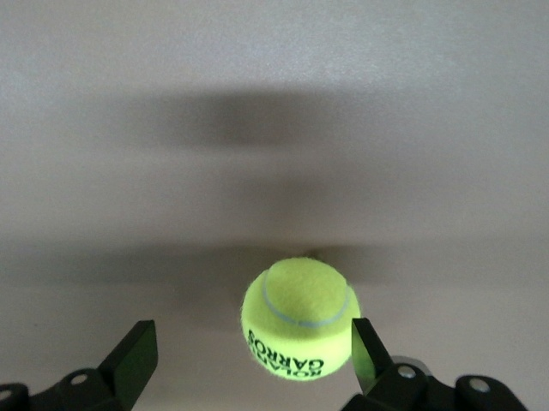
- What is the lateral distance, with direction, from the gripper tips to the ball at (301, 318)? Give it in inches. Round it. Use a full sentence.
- Compared with the fingertips, the ball at (301, 318) sits off to the side by 1 in right.
